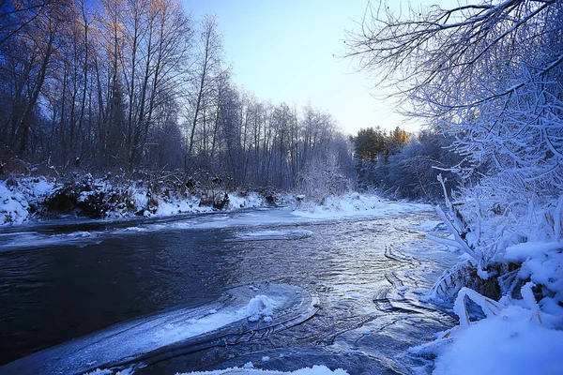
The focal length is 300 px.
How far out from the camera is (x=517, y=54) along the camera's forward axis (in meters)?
3.57

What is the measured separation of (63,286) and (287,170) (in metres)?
44.1

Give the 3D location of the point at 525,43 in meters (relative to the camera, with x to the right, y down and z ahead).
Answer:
(3.01, -1.77, 3.65)

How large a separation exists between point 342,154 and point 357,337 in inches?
2029

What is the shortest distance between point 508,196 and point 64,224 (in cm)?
1327

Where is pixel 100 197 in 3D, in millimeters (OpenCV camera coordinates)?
(-7973, 435, 13094)

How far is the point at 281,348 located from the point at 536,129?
3.41 m

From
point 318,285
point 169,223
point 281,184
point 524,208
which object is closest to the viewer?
point 524,208

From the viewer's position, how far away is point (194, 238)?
369 inches

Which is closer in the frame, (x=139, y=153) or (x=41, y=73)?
(x=41, y=73)

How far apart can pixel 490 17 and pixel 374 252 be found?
5683 millimetres

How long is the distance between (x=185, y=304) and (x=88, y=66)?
2019 cm

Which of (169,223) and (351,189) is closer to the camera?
(169,223)

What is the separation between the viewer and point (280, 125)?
144ft

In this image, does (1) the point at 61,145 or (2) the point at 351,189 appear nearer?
(1) the point at 61,145

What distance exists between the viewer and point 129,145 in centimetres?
1733

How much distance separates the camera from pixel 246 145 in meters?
42.1

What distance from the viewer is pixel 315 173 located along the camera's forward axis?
22578 mm

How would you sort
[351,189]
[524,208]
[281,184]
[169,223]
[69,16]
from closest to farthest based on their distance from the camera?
[524,208]
[169,223]
[69,16]
[351,189]
[281,184]

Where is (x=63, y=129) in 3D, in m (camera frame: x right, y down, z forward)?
(-13.77, -3.64, 18.72)

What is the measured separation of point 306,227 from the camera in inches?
501

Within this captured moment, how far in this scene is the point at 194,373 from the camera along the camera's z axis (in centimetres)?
220

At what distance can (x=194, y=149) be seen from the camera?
25500 millimetres
